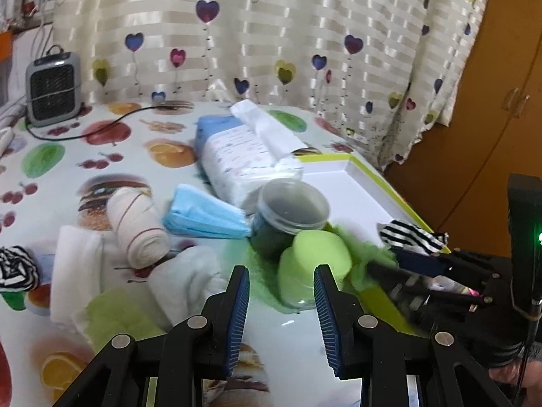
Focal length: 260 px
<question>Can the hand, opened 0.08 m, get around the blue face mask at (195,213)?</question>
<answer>yes</answer>
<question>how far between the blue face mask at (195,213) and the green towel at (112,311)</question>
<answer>approx. 11.0 cm</answer>
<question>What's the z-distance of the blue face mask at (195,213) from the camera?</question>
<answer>approx. 21.7 cm</answer>
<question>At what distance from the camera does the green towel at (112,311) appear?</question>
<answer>approx. 13.8 cm</answer>
